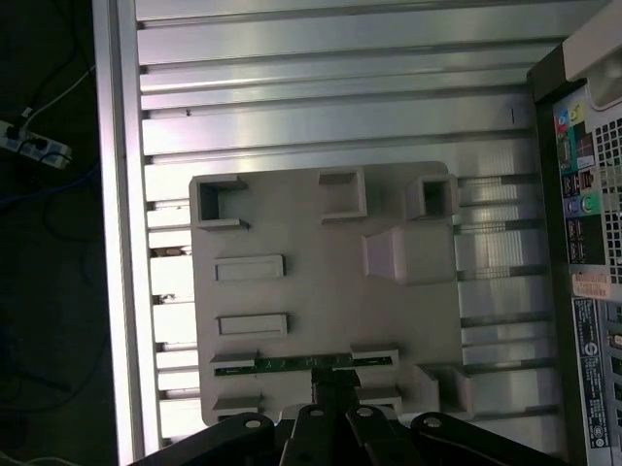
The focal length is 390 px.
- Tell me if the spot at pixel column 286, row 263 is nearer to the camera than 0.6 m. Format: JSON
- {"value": true}
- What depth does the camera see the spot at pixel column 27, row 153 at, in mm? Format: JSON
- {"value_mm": 1122}
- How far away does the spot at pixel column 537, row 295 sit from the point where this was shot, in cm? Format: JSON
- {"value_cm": 32.5}
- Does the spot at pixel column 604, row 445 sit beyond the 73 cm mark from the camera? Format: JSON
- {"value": false}
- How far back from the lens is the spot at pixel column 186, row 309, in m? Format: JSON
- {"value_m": 0.323}
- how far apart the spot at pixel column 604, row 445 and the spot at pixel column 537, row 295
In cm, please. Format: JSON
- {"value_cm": 12.5}
